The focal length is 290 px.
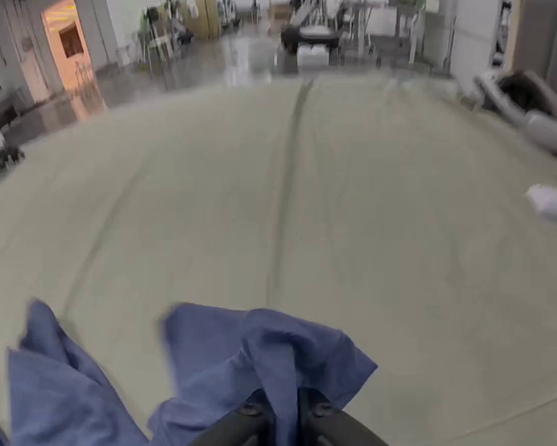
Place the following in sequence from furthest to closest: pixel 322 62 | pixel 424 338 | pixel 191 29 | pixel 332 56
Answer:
pixel 191 29
pixel 332 56
pixel 322 62
pixel 424 338

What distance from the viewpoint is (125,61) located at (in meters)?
5.220

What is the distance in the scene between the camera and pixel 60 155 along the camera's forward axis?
0.567m

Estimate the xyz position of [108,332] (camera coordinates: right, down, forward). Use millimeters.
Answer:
(-144, 86, 203)

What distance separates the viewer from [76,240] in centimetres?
30.1

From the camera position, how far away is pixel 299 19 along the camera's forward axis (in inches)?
124.82

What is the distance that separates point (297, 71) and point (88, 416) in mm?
3299

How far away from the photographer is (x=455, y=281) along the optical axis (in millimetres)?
208

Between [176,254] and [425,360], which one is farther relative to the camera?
[176,254]

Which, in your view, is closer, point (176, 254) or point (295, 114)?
point (176, 254)

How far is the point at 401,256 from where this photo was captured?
0.768 feet

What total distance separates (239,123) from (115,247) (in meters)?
0.299

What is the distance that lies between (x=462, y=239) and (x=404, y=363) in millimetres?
144

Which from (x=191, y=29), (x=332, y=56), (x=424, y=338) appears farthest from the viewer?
(x=191, y=29)

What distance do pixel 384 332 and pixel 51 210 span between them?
0.486 meters

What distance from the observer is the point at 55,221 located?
34.4cm

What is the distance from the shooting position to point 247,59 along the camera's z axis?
3744mm

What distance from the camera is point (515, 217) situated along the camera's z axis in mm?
257

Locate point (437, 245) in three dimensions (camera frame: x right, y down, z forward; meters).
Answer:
(0.145, 0.016, 0.240)

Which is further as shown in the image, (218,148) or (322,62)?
(322,62)

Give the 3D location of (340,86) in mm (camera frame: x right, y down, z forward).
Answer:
(137, -316, 613)

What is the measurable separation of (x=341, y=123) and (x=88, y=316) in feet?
1.404

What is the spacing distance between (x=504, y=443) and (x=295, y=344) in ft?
0.546
